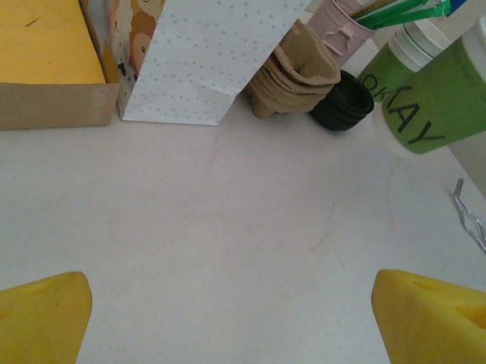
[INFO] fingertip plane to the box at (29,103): 175 mm
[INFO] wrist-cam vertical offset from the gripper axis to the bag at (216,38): up: 54 mm
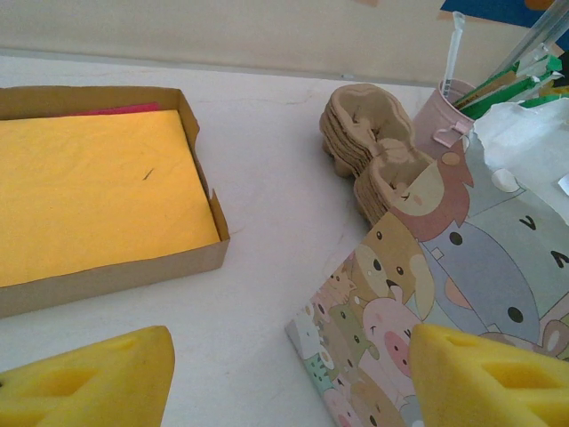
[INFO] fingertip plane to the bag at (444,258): 63 mm
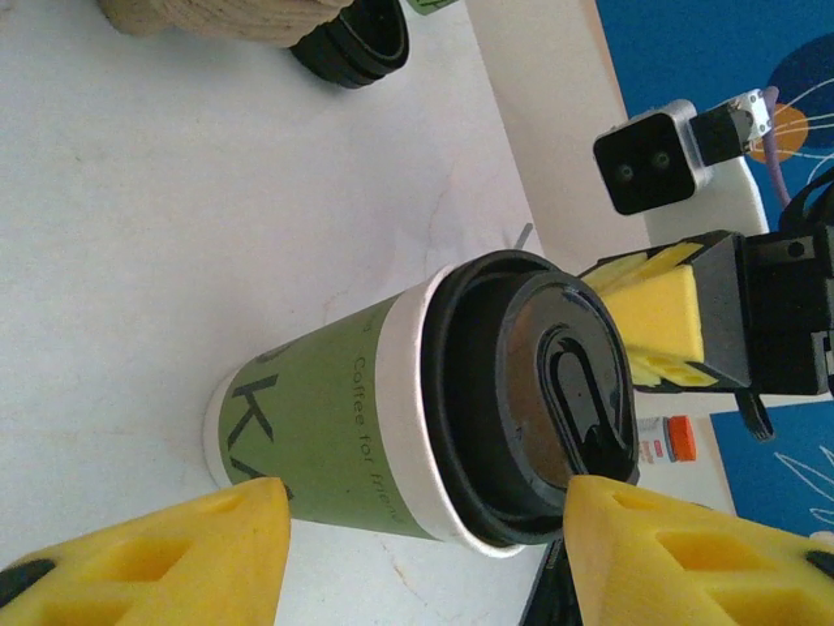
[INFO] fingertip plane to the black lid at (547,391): 44 mm
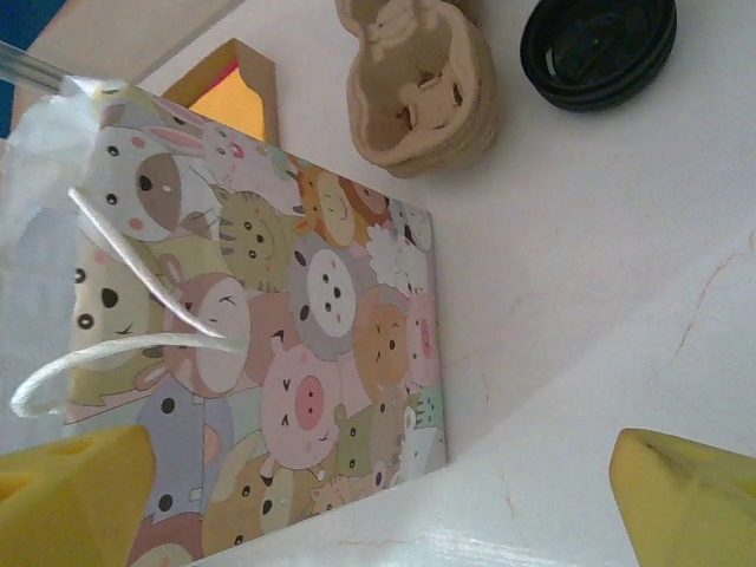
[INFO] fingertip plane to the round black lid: 277 mm
